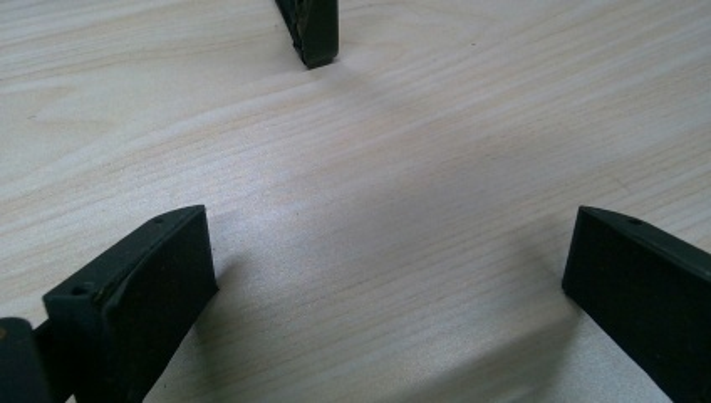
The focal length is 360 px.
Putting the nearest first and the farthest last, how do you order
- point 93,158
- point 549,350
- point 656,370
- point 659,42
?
point 656,370 < point 549,350 < point 93,158 < point 659,42

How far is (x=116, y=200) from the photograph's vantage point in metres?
0.110

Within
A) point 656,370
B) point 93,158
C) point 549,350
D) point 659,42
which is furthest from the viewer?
point 659,42

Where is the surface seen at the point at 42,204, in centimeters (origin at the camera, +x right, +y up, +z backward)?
(-9.5, -0.1, -10.9)

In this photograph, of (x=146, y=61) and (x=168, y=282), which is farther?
(x=146, y=61)

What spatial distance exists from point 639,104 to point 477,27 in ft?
0.208

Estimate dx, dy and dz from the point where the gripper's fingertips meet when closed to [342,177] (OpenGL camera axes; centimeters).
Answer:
(-1.4, 1.4, 0.0)

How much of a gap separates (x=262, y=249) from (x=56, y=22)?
0.431 ft

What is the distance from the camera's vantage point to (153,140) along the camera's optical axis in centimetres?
11.9

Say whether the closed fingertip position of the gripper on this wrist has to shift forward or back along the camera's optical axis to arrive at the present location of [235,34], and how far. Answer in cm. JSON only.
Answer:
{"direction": "forward", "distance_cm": 2.7}

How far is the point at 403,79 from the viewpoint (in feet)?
0.424

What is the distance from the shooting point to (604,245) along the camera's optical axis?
71 millimetres

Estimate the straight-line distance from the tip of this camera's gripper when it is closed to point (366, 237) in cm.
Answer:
1.2

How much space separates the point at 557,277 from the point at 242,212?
91 millimetres

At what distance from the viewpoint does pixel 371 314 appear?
0.311 feet

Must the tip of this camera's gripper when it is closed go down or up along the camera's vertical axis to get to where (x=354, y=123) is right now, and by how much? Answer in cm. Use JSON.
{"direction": "up", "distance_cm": 3.2}

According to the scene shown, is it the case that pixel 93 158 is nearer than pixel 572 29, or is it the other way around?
pixel 93 158

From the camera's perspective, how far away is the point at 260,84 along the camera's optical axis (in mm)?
128

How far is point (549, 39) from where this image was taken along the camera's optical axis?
0.138 m

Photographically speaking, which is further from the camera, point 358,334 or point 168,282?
point 358,334

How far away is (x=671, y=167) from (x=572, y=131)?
0.031 metres

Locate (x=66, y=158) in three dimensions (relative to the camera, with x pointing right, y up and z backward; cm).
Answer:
(-9.3, 1.4, -11.6)

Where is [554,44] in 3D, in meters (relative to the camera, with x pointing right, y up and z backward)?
(0.076, 0.059, -0.137)

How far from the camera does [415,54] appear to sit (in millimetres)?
135

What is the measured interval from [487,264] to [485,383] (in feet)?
0.098

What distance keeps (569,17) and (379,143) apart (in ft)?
0.324

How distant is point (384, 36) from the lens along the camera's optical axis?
0.139m
